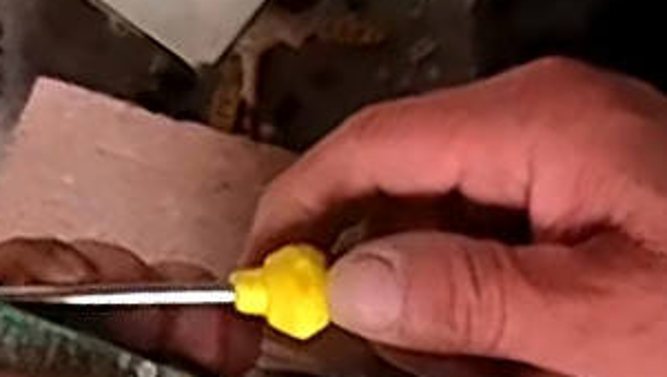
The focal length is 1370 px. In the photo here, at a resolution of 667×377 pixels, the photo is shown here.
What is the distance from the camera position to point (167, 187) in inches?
28.05

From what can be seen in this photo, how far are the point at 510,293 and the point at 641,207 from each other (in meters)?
0.030

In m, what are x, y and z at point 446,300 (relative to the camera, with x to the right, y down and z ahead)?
(0.022, 0.022, 0.277)

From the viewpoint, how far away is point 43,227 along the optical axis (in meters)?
0.706

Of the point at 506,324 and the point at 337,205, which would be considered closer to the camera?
the point at 506,324

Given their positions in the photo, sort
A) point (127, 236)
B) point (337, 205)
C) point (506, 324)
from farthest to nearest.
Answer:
point (127, 236)
point (337, 205)
point (506, 324)

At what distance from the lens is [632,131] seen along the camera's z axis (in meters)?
0.274

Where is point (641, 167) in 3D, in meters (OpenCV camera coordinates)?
(0.059, -0.004, 0.271)

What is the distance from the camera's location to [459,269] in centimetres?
27.7

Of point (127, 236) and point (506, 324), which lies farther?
point (127, 236)

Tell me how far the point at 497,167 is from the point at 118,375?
0.089 metres

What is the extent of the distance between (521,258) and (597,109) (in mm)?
33

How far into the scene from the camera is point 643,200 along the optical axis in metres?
0.271

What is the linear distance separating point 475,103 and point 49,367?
10.3cm

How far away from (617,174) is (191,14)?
0.464 ft

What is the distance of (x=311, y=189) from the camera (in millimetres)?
299

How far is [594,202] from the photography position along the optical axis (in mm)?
276

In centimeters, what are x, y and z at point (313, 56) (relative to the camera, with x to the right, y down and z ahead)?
(-1.2, -8.0, 83.2)

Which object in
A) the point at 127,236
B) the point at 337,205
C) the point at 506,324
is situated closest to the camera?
the point at 506,324

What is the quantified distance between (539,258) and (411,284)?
0.026 meters

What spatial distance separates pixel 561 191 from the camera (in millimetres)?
278

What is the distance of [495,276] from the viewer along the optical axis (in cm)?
27.3
